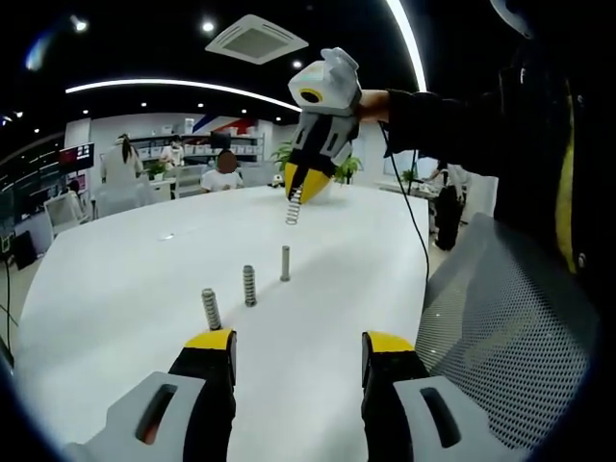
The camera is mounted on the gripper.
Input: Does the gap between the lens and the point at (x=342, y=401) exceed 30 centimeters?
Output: No
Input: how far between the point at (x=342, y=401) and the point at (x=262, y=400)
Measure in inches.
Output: ~2.8 inches
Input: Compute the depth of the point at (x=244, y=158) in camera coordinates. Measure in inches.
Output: ~232.0 inches
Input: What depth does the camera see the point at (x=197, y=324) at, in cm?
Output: ~21.4 centimeters
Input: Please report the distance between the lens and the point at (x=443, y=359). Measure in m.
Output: ~0.156 meters
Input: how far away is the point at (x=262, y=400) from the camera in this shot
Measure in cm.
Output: ~13.6 centimeters
